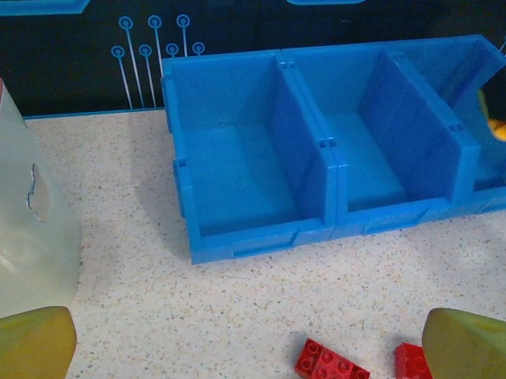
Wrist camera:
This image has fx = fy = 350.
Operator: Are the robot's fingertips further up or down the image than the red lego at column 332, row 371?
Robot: up
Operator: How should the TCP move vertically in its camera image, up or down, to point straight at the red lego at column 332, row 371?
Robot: down
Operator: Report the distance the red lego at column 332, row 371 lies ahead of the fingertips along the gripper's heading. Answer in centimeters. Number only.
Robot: 14.7
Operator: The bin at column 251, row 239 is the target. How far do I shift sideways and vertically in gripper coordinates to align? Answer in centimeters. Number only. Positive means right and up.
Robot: [0.4, -12.6]
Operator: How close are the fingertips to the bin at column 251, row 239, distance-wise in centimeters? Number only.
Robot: 26.2
